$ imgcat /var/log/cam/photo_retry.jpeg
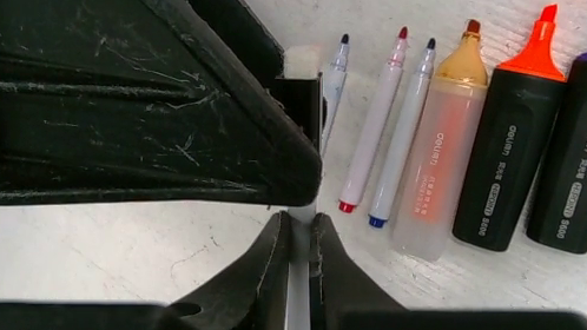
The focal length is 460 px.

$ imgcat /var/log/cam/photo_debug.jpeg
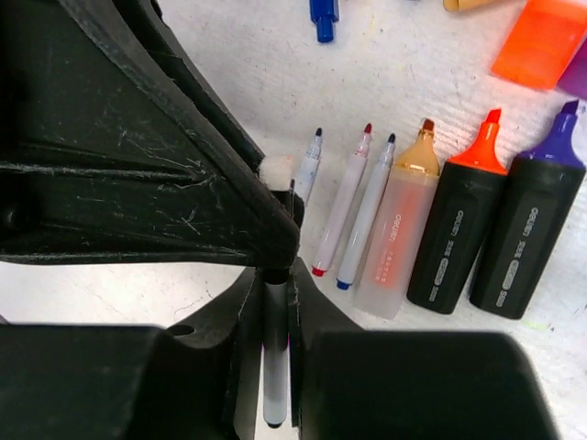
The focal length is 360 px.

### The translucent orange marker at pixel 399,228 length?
0.103 m

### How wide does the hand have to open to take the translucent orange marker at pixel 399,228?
0.023 m

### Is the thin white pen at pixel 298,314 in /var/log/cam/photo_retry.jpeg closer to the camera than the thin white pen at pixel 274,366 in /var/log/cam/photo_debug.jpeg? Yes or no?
no

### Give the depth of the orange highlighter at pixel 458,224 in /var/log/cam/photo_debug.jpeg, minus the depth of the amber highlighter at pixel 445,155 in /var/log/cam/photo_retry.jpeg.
-0.026 m

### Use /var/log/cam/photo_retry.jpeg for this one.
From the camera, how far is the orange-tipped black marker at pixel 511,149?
0.183 m

